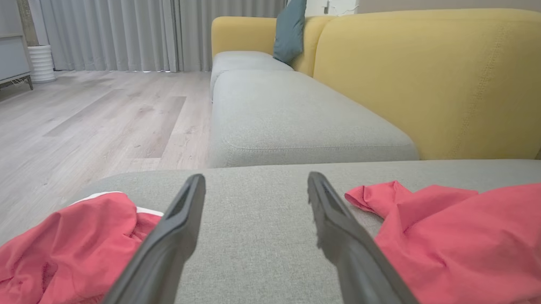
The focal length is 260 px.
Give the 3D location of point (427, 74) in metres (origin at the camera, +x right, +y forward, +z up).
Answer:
(0.447, 0.767, 0.219)

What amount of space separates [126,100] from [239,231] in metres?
2.230

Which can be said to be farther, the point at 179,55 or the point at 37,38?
the point at 179,55

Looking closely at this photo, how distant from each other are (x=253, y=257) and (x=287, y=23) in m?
1.949

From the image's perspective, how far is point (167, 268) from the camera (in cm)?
6.5

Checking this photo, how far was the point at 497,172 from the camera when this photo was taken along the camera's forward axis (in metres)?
0.508

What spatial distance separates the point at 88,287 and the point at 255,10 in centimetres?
383.7

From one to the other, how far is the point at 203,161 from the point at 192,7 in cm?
287.8

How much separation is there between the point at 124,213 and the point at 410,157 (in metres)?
0.721

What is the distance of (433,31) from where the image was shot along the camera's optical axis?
0.769 meters

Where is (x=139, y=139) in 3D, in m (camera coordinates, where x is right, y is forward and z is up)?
(-0.744, 1.448, 0.072)

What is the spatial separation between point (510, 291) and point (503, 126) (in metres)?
0.631

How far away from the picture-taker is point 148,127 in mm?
1641

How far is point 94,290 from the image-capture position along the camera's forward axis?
0.195 m

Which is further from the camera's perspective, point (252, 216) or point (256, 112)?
point (256, 112)

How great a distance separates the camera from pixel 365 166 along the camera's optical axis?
504 millimetres

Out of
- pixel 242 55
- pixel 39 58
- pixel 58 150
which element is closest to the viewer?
pixel 58 150

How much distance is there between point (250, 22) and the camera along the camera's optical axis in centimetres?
265.7

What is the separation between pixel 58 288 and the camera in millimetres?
192

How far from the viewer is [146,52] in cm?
340.9

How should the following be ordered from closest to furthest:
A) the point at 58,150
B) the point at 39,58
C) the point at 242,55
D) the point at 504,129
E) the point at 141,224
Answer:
the point at 141,224, the point at 504,129, the point at 58,150, the point at 242,55, the point at 39,58

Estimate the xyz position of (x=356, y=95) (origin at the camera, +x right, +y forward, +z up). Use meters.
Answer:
(0.365, 1.143, 0.241)

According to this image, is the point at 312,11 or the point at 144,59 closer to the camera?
the point at 312,11
